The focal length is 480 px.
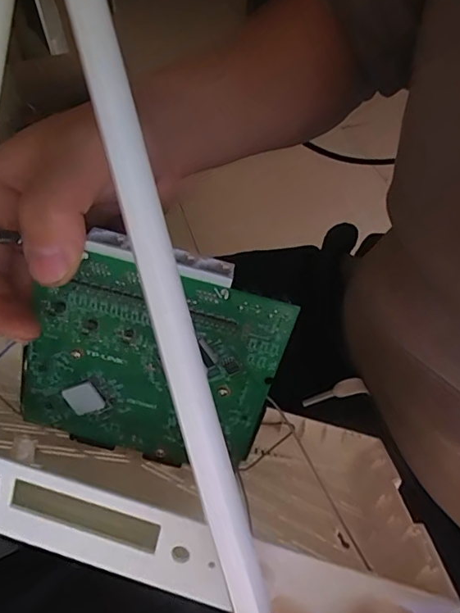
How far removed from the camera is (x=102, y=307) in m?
0.194

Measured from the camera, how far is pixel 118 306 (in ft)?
0.633

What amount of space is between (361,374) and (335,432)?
5.1 cm

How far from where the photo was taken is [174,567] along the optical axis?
0.618 feet

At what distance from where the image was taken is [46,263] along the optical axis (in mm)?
168

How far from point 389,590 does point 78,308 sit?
152 millimetres

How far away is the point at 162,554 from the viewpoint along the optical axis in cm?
18.8

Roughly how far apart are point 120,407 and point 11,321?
0.067m

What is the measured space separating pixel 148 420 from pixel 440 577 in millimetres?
127

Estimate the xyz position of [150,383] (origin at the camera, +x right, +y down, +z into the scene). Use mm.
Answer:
(-35, 33, 213)

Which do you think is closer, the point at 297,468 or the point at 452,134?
the point at 452,134

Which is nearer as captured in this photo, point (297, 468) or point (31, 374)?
point (31, 374)

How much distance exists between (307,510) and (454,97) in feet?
0.712

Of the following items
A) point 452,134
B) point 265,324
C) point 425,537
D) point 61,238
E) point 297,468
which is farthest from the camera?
point 297,468

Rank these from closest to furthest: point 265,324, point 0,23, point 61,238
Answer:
point 0,23, point 61,238, point 265,324

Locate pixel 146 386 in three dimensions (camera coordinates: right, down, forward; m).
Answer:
(-0.037, 0.034, 0.214)

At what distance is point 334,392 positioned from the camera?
1.084 ft

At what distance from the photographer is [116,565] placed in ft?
0.625

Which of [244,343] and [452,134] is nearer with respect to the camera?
[244,343]

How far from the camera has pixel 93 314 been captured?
0.641 feet

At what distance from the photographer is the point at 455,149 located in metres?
0.238

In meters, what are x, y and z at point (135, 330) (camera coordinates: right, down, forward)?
(-0.039, 0.009, 0.198)

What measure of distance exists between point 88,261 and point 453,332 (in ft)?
0.567
